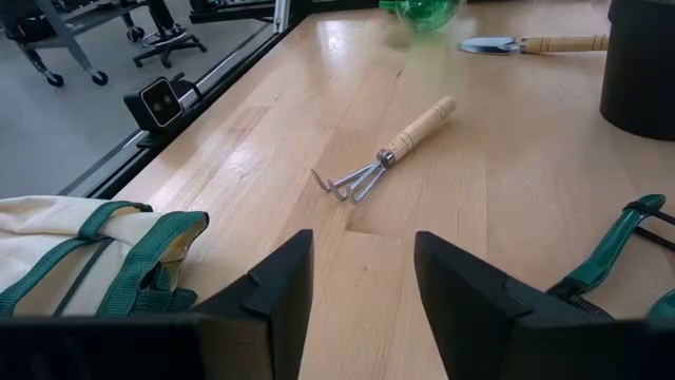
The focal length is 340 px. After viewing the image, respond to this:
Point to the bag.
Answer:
[85, 253]

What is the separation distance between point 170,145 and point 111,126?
2337 mm

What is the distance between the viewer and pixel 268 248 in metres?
0.232

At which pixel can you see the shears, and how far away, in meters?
(608, 251), 0.183 meters

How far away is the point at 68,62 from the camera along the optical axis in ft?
11.160

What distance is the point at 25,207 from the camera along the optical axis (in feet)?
0.686

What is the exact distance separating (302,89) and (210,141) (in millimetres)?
130

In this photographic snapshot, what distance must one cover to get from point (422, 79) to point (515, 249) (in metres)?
0.243

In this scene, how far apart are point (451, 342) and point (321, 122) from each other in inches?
11.48

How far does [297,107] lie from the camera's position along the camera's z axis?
385 millimetres

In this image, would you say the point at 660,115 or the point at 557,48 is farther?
the point at 557,48

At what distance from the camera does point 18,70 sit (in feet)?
11.106

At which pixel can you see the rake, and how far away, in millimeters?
[390, 153], 275 millimeters

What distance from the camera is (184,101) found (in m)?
0.413

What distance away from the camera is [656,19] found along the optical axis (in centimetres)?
21.3

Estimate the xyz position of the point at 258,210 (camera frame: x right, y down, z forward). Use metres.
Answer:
(-0.059, 0.018, 0.263)

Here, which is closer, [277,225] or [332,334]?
[332,334]

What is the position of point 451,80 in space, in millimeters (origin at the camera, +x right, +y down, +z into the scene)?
(127, -117, 374)

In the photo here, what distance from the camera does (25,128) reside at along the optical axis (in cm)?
247.3

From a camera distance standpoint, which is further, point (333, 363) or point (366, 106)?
point (366, 106)
